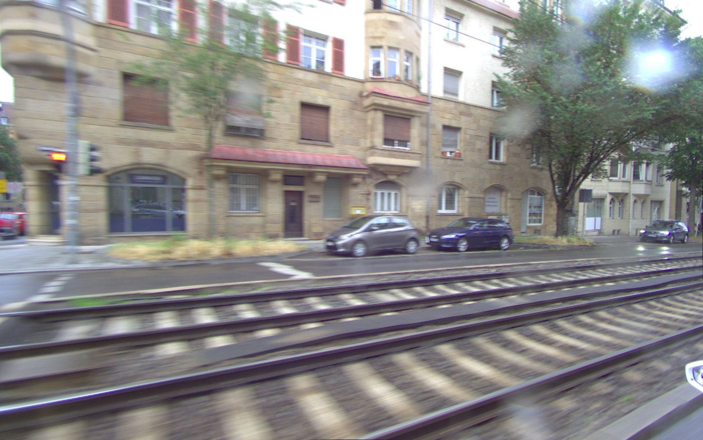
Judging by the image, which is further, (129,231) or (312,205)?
(312,205)

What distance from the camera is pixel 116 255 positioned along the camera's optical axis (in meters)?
9.97

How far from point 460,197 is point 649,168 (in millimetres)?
25520

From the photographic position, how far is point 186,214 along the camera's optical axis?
14.5 m

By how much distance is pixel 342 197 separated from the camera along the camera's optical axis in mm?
18089

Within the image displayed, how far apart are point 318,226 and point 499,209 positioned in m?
13.5

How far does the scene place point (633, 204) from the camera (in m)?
33.6

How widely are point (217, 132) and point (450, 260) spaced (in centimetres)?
1042

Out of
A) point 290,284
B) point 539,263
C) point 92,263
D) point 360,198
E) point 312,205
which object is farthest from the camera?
point 360,198

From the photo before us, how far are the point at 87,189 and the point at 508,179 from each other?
22893 mm

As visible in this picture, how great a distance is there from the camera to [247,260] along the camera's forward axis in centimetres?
1085

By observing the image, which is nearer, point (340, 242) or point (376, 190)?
point (340, 242)

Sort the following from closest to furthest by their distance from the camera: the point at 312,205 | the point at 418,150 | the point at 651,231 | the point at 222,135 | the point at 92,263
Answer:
the point at 92,263 < the point at 222,135 < the point at 312,205 < the point at 418,150 < the point at 651,231

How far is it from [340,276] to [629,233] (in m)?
33.1

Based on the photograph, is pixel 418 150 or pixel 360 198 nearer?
pixel 360 198

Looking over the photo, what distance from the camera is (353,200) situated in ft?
59.6

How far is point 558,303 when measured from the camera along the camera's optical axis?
692 cm

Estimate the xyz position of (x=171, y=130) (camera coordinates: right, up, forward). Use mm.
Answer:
(-7055, 3407, 13924)

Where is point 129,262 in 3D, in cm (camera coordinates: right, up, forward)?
(-612, -103, 981)

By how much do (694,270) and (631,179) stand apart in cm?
2697

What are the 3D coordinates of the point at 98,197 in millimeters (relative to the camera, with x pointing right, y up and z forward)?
(-9178, 878, 12928)

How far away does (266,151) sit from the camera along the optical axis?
15515 mm

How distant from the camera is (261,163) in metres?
15.1
